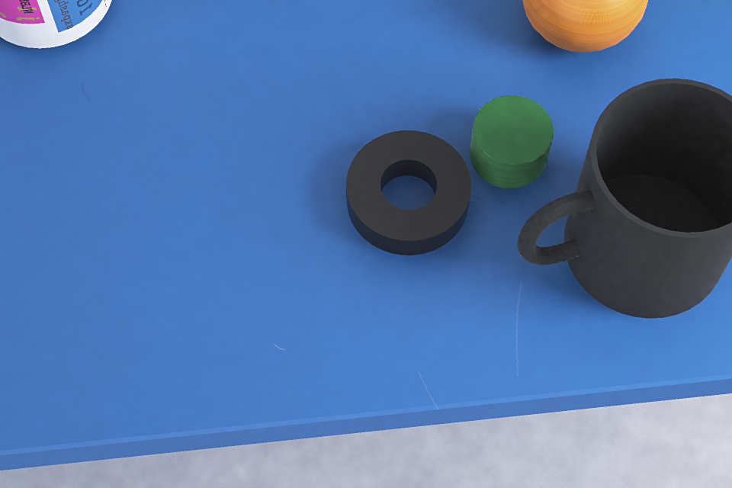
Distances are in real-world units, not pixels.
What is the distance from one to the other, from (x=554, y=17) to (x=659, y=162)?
103mm

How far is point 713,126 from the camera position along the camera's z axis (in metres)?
0.736

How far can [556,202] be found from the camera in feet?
2.299

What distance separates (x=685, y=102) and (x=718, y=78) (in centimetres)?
11.8

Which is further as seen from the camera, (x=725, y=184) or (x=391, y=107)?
(x=391, y=107)

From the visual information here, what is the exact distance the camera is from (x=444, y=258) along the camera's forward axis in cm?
78.4

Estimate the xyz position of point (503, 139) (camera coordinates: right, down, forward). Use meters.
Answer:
(0.078, -0.059, 0.784)

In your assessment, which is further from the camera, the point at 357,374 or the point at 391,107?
the point at 391,107

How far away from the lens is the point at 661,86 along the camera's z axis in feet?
2.350

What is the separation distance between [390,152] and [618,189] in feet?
0.438

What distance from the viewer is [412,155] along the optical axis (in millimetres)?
791

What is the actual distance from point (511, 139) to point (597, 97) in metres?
0.078

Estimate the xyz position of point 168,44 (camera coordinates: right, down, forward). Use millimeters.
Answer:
(-120, -121, 846)

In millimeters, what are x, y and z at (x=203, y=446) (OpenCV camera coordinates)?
(-89, 111, 761)

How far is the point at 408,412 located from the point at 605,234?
143 mm

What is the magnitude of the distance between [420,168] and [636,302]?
14.4cm

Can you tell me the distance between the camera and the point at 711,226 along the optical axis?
0.789 m

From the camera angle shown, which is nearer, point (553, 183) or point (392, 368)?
point (392, 368)

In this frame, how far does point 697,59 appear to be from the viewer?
842mm

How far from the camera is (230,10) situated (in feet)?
2.810

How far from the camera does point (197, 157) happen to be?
812 mm
